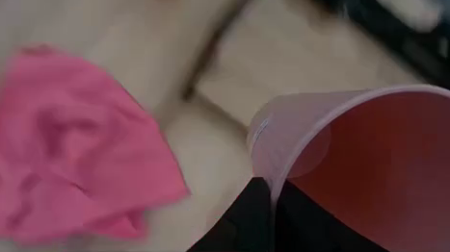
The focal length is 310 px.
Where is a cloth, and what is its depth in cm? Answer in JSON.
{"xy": [64, 151], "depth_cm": 34.2}
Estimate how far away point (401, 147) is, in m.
0.14
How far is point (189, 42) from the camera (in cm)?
45.2
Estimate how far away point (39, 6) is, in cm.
38.8
